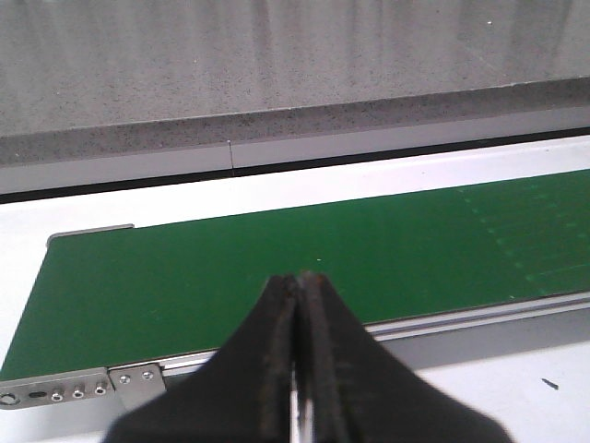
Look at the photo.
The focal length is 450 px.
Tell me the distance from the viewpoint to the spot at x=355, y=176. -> 608 mm
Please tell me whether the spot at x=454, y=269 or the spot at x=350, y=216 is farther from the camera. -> the spot at x=350, y=216
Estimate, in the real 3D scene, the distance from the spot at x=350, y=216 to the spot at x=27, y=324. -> 285 mm
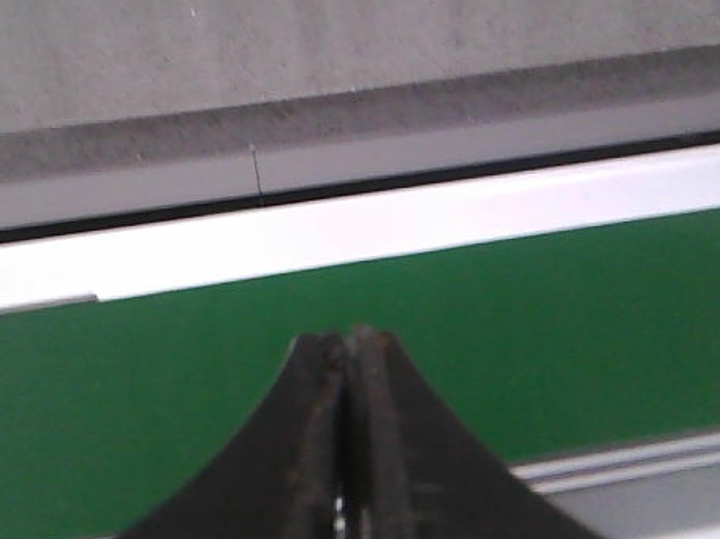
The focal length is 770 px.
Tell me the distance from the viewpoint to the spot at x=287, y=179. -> 616 mm
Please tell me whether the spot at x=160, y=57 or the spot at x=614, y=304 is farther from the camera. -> the spot at x=160, y=57
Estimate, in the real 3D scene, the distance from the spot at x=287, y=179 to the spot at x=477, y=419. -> 310 mm
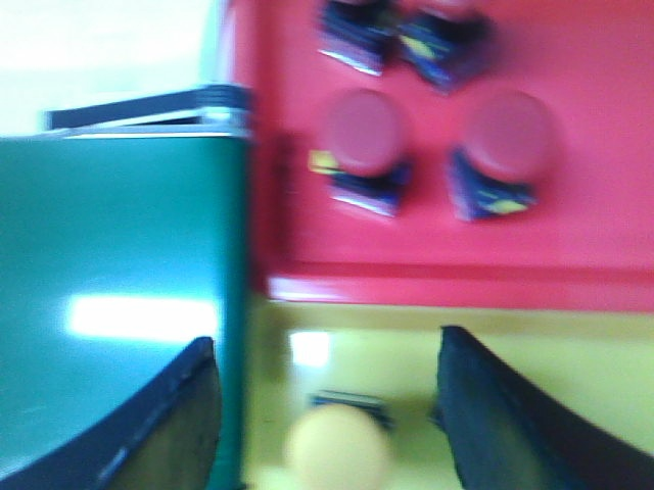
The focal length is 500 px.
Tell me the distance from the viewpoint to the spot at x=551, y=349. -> 260 mm
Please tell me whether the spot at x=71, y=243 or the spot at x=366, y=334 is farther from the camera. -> the spot at x=366, y=334
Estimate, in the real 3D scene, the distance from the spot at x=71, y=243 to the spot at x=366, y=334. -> 150 mm
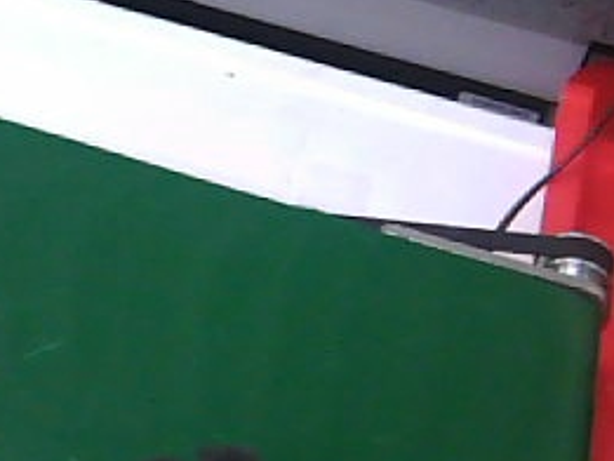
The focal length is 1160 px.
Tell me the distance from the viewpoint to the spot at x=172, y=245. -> 380 mm
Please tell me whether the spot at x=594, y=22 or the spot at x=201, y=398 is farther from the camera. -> the spot at x=594, y=22
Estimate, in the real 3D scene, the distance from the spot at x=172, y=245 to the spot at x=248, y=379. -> 57 mm
